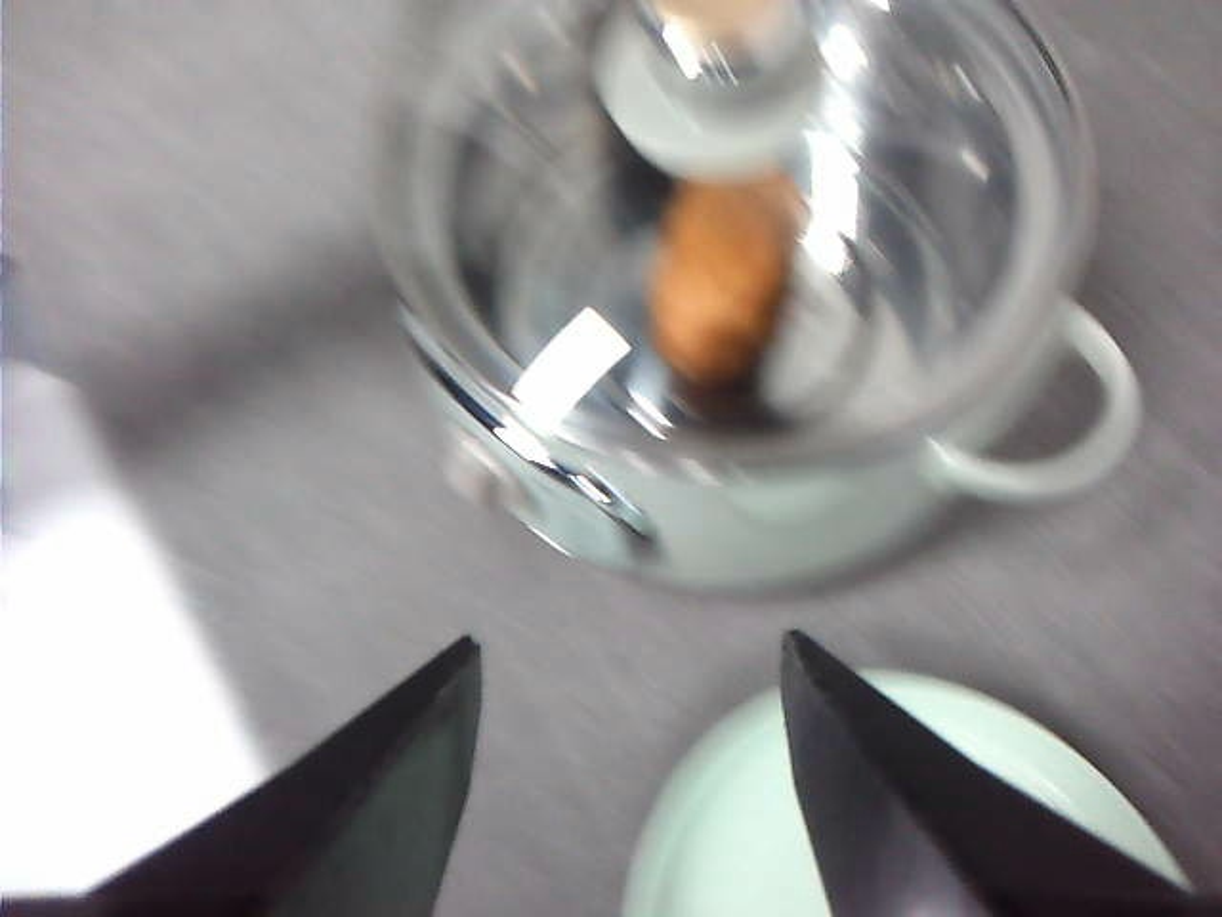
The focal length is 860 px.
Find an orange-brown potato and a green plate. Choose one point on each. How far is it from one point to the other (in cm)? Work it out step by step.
Orange-brown potato: at (718, 277), depth ≈ 32.4 cm
Green plate: at (722, 849), depth ≈ 33.2 cm
Difference in the image plane ≈ 21.7 cm
Depth difference = 33.2 − 32.4 = 0.8 cm
Distance = √(difference in the image plane² + depth difference²) = √(21.7² + 0.8²) = 21.7 cm
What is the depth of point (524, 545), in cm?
39.5
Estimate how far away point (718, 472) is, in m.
0.261
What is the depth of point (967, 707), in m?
0.330
